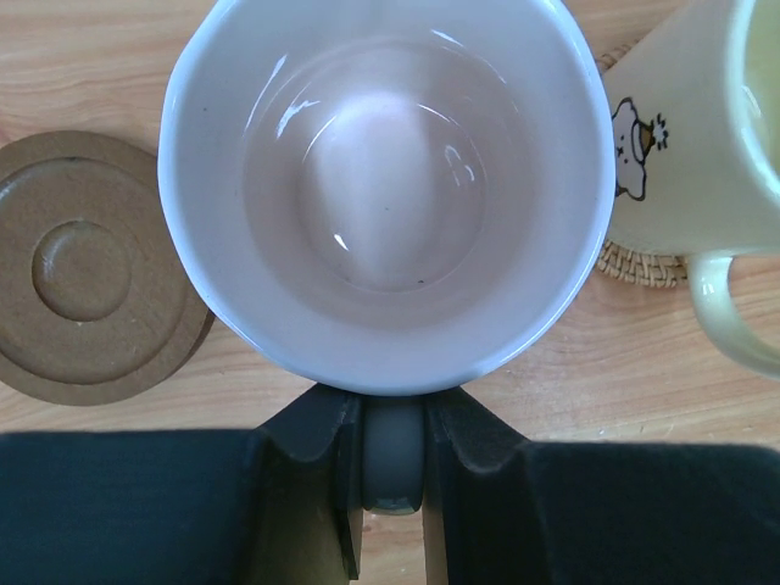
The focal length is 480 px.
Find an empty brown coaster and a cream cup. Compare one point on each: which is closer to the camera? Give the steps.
Empty brown coaster: at (84, 273), depth ≈ 19.2 cm
Cream cup: at (695, 133), depth ≈ 10.7 cm
Depths: 10.7 < 19.2
Closer to the camera: cream cup
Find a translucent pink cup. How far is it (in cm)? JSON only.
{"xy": [386, 183], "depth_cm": 14.8}
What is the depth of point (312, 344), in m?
0.102
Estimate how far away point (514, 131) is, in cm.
11.3
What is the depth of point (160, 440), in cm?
3.4
